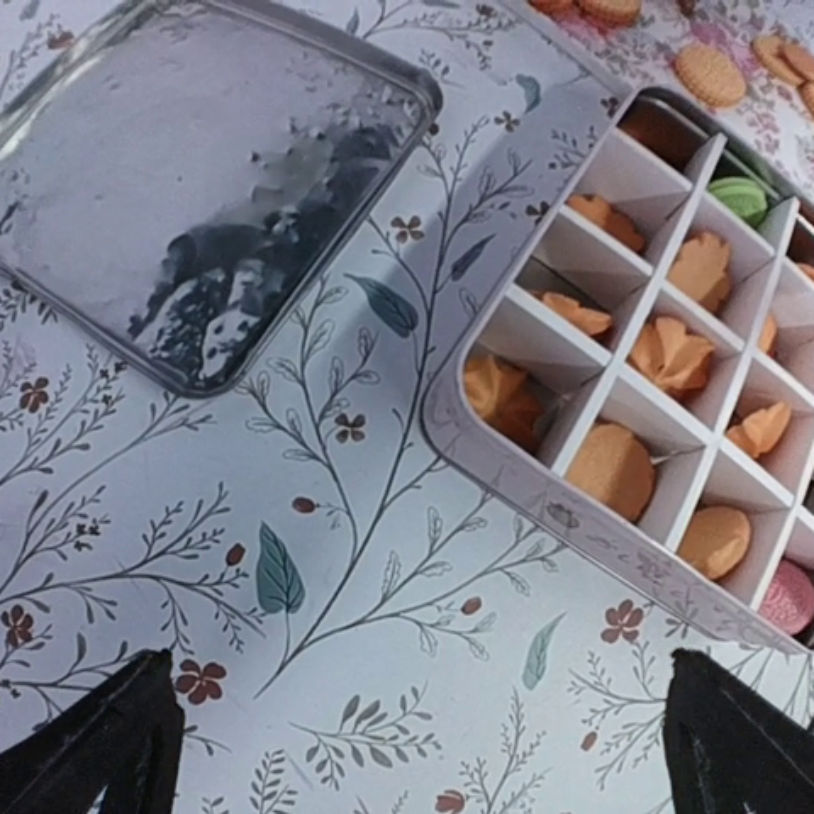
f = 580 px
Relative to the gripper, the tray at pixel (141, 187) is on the left.
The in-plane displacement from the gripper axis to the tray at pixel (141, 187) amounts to 0.120 meters left and 0.076 meters up.
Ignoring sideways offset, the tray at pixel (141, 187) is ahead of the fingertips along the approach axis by 0.172 meters.
